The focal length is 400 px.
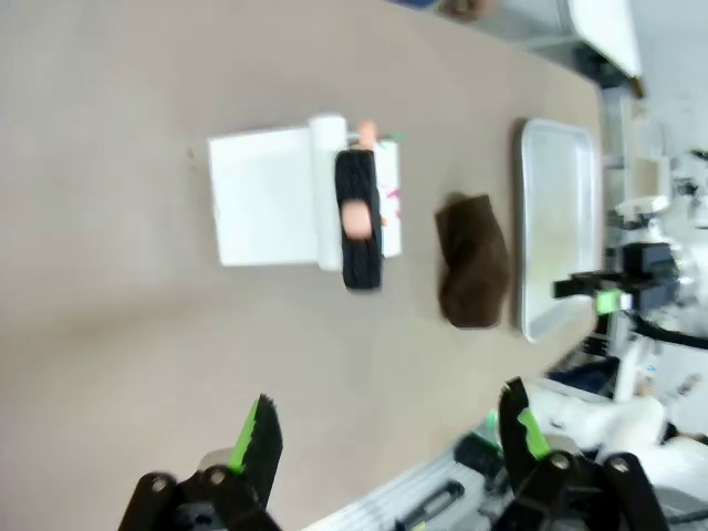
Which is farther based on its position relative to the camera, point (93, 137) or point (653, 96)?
point (653, 96)

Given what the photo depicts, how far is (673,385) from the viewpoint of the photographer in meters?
2.60

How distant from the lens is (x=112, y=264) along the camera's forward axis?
26.6 centimetres

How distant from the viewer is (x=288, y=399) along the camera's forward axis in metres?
0.38

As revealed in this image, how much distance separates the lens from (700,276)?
1.347 feet

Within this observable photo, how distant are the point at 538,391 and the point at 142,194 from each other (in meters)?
0.91

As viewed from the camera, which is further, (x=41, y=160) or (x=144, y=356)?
(x=144, y=356)

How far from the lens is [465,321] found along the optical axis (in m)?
0.47

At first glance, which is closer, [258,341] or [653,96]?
[258,341]

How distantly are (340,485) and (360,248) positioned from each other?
347 mm

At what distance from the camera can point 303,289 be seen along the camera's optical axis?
0.37 m

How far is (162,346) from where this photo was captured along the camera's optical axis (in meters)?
0.30

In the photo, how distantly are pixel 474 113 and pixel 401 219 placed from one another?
192 millimetres

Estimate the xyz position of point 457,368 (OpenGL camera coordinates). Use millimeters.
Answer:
(144, -135, -537)

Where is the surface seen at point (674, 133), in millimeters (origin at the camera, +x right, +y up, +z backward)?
(2616, 1132, -2388)

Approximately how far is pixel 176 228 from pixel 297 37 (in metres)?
0.20

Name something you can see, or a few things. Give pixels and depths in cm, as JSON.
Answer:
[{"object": "roller", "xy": [357, 216], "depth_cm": 21.4}]

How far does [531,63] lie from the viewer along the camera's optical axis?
1.838ft
